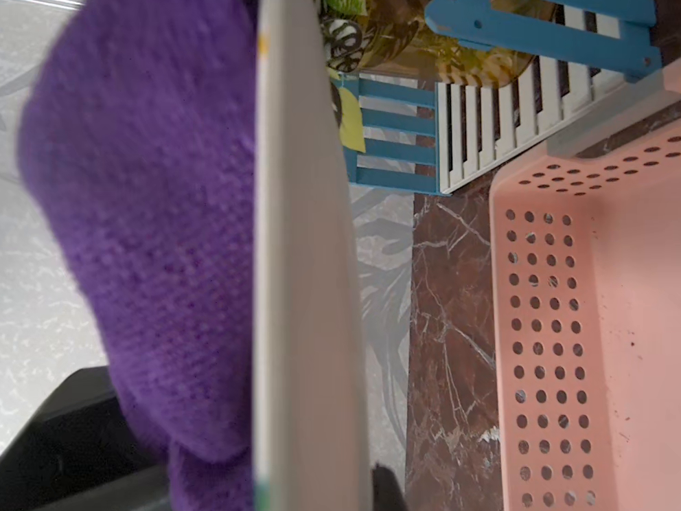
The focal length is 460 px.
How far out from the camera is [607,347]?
12.95 inches

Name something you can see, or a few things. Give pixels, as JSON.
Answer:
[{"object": "plate", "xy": [305, 304]}]

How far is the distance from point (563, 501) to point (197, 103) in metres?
0.343

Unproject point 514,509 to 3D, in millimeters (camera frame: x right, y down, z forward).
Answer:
(111, 149, 306)

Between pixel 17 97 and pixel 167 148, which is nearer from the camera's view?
pixel 167 148

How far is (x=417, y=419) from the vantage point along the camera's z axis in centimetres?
63.1

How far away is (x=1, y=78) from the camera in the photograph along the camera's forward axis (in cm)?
61.7

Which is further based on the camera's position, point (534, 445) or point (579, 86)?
point (579, 86)

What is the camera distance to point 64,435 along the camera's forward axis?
0.141 m

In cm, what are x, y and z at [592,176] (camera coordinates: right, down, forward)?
(16.8, -5.0, 30.6)

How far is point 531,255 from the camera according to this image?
0.341m

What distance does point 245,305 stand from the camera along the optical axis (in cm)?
6.6

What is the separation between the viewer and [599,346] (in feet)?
1.091

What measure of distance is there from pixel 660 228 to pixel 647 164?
0.040m

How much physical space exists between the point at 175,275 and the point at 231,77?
27 mm

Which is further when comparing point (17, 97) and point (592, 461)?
point (17, 97)

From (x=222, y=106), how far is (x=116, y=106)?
15mm

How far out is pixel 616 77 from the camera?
1.022 feet
